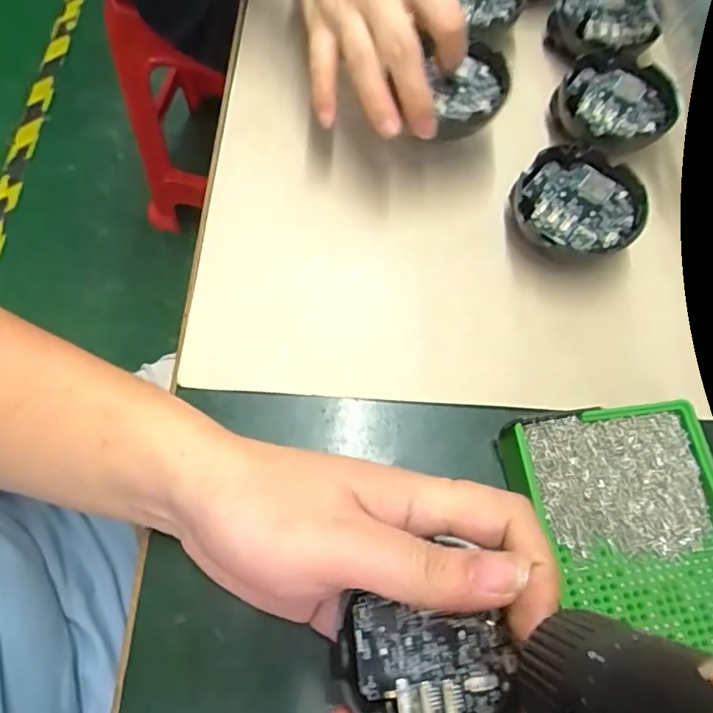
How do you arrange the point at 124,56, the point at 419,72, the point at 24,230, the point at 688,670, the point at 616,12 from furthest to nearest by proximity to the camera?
the point at 24,230, the point at 124,56, the point at 616,12, the point at 419,72, the point at 688,670

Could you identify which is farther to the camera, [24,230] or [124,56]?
[24,230]

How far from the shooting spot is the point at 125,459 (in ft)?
0.740

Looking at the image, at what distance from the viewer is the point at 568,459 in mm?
261

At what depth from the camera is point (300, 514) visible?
0.639 feet

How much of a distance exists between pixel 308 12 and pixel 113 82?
1.232 metres

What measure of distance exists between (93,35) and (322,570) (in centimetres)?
158.0

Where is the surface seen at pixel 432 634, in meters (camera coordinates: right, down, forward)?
(0.028, 0.104, 0.206)

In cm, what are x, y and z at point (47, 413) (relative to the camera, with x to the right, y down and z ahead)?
(-13.0, 2.4, 23.3)

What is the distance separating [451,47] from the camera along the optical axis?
11.51 inches

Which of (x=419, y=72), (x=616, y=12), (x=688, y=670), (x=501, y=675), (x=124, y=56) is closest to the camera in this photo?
(x=688, y=670)

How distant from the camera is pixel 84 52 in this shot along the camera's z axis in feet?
4.467

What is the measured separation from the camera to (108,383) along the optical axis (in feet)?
0.792

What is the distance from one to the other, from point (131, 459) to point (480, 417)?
17.1 cm

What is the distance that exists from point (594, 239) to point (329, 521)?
0.709ft

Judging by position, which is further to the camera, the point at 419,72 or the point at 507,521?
the point at 419,72

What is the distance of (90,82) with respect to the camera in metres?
1.331

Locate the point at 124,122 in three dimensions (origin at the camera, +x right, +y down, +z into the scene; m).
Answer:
(-0.542, -0.547, 1.292)

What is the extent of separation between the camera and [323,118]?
314 millimetres

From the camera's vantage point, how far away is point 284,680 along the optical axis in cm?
24.4

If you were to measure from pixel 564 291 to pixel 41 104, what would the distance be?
1.418m

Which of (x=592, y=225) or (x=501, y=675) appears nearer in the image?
(x=501, y=675)

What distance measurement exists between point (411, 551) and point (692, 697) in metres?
0.096
